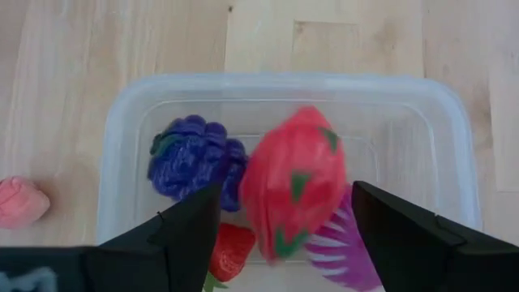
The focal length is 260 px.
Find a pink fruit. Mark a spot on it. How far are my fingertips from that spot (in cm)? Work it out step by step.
Where the fingertips would meet: pixel (285, 191), depth ~ 10.9 cm
Pink fruit: pixel (20, 201), depth ~ 14.6 cm
Ahead = object depth - fingertip depth = 14.6 - 10.9 = 3.7 cm
Right of the fingertips ~ -14.5 cm
Down from the fingertips ~ 1.2 cm
Total distance = sqrt(ahead**2 + right**2 + down**2) = sqrt(3.7**2 + (-14.5)**2 + 1.2**2) = 15.0 cm
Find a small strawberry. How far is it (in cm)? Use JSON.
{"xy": [231, 251], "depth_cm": 13.5}
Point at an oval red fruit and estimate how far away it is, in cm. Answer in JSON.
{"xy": [296, 182], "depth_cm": 10.6}
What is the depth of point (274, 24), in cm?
18.7
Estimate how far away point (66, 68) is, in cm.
17.8
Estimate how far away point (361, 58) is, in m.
0.19
